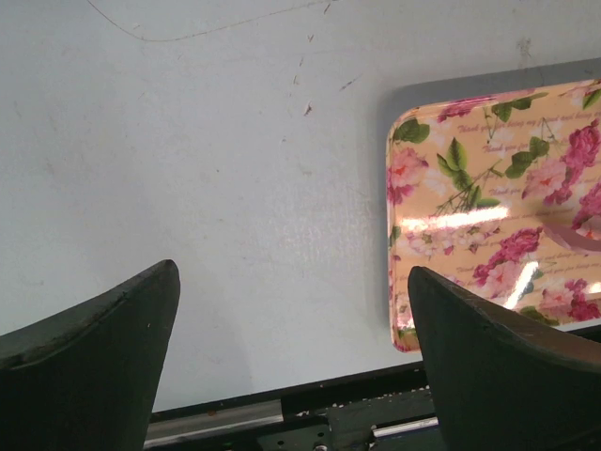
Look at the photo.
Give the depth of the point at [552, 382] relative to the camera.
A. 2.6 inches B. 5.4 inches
A
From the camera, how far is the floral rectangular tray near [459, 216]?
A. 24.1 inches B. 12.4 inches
B
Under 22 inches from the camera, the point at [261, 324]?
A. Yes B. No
A
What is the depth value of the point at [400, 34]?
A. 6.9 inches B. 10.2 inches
B
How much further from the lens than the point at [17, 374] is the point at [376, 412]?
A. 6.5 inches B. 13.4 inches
B
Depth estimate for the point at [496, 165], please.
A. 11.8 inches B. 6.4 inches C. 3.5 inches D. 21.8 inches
A
